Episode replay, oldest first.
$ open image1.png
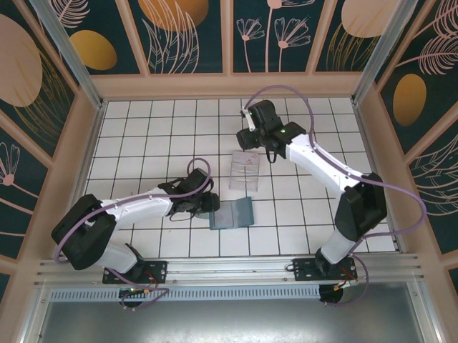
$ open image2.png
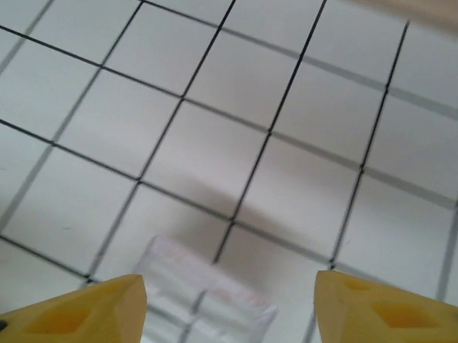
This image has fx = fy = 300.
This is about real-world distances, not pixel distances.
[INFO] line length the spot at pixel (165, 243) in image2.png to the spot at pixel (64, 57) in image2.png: 24.0 centimeters
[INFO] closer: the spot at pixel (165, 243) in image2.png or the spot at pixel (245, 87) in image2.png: The spot at pixel (165, 243) in image2.png
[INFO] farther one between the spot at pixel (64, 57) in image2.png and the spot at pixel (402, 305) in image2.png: The spot at pixel (64, 57) in image2.png
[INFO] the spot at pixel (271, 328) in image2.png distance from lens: 26.2 centimeters
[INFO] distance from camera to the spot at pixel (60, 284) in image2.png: 26.6 centimeters
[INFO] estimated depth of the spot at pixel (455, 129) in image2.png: 32.4 centimeters
